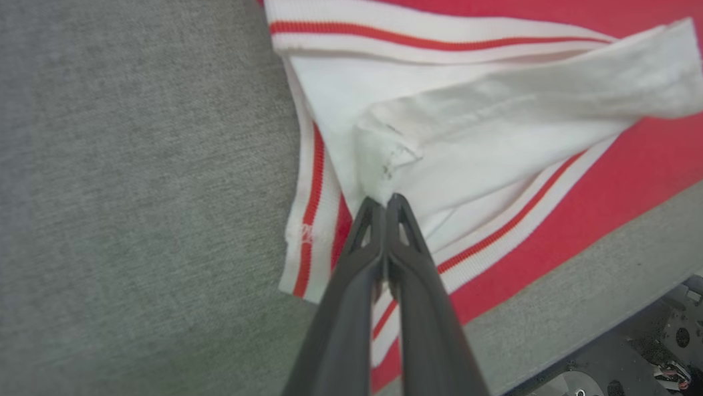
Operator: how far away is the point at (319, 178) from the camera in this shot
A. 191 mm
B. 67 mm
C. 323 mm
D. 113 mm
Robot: D. 113 mm
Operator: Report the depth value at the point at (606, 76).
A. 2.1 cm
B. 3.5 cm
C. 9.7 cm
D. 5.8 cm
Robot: C. 9.7 cm
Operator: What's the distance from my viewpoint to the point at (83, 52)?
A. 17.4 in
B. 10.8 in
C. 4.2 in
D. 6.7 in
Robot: C. 4.2 in
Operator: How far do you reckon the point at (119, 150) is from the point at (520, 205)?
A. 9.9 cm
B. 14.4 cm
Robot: B. 14.4 cm
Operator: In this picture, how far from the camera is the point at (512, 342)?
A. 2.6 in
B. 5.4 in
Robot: B. 5.4 in
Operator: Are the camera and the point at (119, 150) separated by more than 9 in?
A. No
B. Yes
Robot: A. No
